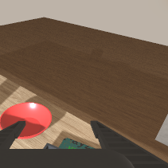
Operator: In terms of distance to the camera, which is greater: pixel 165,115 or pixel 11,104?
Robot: Pixel 165,115, I'd say.
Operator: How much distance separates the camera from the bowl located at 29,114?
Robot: It's roughly 511 millimetres from the lens.
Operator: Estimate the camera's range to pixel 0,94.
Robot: Pixel 0,94 sits about 596 millimetres away.
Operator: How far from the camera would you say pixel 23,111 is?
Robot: Close to 509 millimetres.
